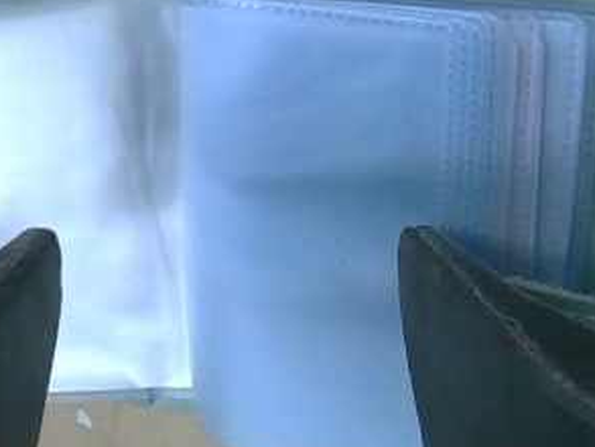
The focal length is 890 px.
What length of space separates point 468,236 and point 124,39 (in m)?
0.07

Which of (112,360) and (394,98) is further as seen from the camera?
(112,360)

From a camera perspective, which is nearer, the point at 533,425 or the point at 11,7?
the point at 533,425

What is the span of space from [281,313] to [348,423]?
1.00 inches

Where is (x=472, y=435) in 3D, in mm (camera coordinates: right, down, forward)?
(21, 25, 109)

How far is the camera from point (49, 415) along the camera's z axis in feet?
0.82

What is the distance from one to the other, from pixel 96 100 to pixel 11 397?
0.243 ft

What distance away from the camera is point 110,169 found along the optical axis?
0.587 feet

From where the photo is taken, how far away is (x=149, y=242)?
7.25 inches

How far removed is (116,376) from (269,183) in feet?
0.22

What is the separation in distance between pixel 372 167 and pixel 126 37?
0.06 m

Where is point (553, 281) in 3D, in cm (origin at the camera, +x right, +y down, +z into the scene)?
(4.1, 0.9, 14.8)

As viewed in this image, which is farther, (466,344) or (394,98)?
(394,98)

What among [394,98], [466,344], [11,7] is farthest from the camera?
[11,7]

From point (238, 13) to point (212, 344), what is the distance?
0.07 m

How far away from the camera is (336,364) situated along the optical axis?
171 mm

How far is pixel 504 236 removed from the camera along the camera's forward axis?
0.15m

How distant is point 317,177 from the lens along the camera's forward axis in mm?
157

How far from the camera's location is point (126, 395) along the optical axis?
0.672ft

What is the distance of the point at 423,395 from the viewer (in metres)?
0.14

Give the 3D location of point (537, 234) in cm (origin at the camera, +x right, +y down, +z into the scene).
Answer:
(3.8, 0.2, 14.6)

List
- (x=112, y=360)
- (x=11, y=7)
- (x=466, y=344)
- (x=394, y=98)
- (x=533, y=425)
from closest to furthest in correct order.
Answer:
(x=533, y=425), (x=466, y=344), (x=394, y=98), (x=11, y=7), (x=112, y=360)

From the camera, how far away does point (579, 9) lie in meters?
0.14
